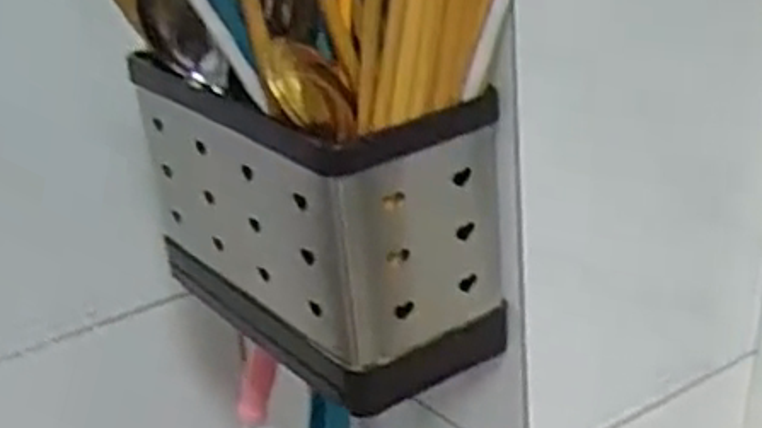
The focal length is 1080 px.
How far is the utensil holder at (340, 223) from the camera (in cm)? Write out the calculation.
Opposite edges: (163, 233), (501, 235)
Real size ≈ 16.5 cm
Size in pixels = √((501 - 163)² + (235 - 233)²) = 338 px
Distance = focal length · real size / size in pixels = 1080 · 16.5 / 338 = 52.7 cm
